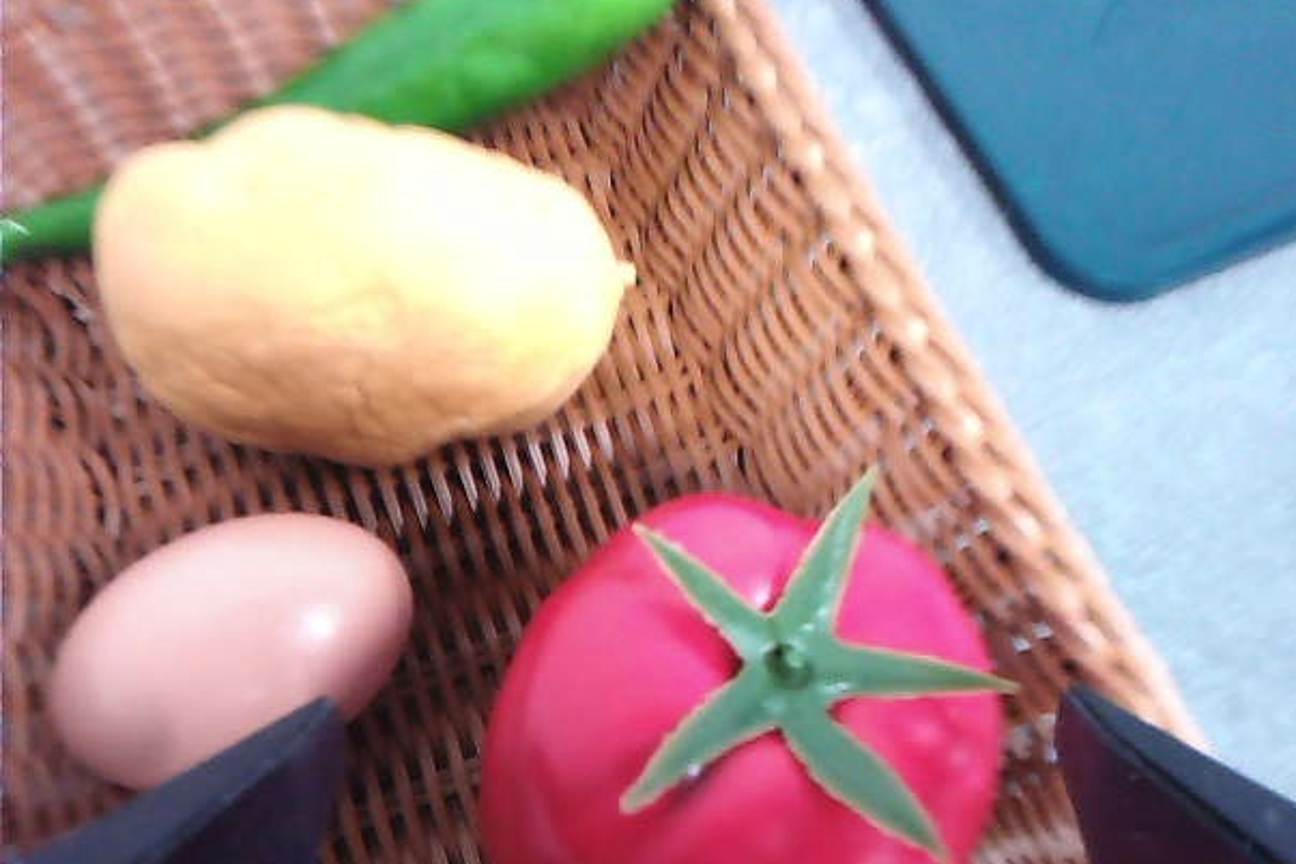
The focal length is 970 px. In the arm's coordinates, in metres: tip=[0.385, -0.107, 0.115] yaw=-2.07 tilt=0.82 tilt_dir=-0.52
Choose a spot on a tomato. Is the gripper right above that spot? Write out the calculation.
Tomato: at (731, 826)
Going straight down, the gripper lands at: (710, 727)
Gap right in the image ≈ 0.003 m
Gap up in the image ≈ -0.011 m
Image right, in the arm's axes = (cos(yaw), sin(yaw)) = (cos(-2.07), sin(-2.07)) = (-0.479, -0.878)
Image up, in the arm's axes = (-sin(yaw), cos(yaw)) = (0.878, -0.479)
Move = gap right × image right + gap up × image up = 0.003 × (-0.479, -0.878) + (-0.011) × (0.878, -0.479) = (-0.011, 0.003) m
Target = tip + move = (0.385, -0.107) + (-0.011, 0.003) = (0.374, -0.104) m
Length of the move = √((-0.011)² + 0.003²) = 0.011 m
Lined up (within 0.02 m)? 0.011 < 0.02, so yes
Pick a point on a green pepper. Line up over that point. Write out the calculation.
Green pepper: at (471, 44)
Going straight down, the gripper lands at: (710, 727)
Gap right in the image ≈ -0.049 m
Gap up in the image ≈ 0.145 m
Image right, in the arm's axes = (cos(yaw), sin(yaw)) = (cos(-2.07), sin(-2.07)) = (-0.479, -0.878)
Image up, in the arm's axes = (-sin(yaw), cos(yaw)) = (0.878, -0.479)
Move = gap right × image right + gap up × image up = -0.049 × (-0.479, -0.878) + 0.145 × (0.878, -0.479) = (0.151, -0.026) m
Target = tip + move = (0.385, -0.107) + (0.151, -0.026) = (0.536, -0.133) m
Length of the move = √(0.151² + (-0.026)²) = 0.153 m
Lined up before moving (within 0.02 m)? 0.153 ≥ 0.02, so no
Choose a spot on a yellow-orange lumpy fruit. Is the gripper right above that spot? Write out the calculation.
Yellow-orange lumpy fruit: at (355, 280)
Going straight down, the gripper lands at: (710, 727)
Gap right in the image ≈ -0.060 m
Gap up in the image ≈ 0.078 m
Image right, in the arm's axes = (cos(yaw), sin(yaw)) = (cos(-2.07), sin(-2.07)) = (-0.479, -0.878)
Image up, in the arm's axes = (-sin(yaw), cos(yaw)) = (0.878, -0.479)
Move = gap right × image right + gap up × image up = -0.060 × (-0.479, -0.878) + 0.078 × (0.878, -0.479) = (0.097, 0.015) m
Target = tip + move = (0.385, -0.107) + (0.097, 0.015) = (0.482, -0.092) m
Length of the move = √(0.097² + 0.015²) = 0.098 m
Lined up (within 0.02 m)? 0.098 ≥ 0.02, so no
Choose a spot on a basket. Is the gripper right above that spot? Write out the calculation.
Basket: at (903, 334)
Going straight down, the gripper lands at: (710, 727)
Gap right in the image ≈ 0.035 m
Gap up in the image ≈ 0.075 m
Image right, in the arm's axes = (cos(yaw), sin(yaw)) = (cos(-2.07), sin(-2.07)) = (-0.479, -0.878)
Image up, in the arm's axes = (-sin(yaw), cos(yaw)) = (0.878, -0.479)
Move = gap right × image right + gap up × image up = 0.035 × (-0.479, -0.878) + 0.075 × (0.878, -0.479) = (0.049, -0.067) m
Target = tip + move = (0.385, -0.107) + (0.049, -0.067) = (0.434, -0.174) m
Length of the move = √(0.049² + (-0.067)²) = 0.083 m
Lined up (within 0.02 m)? 0.083 ≥ 0.02, so no
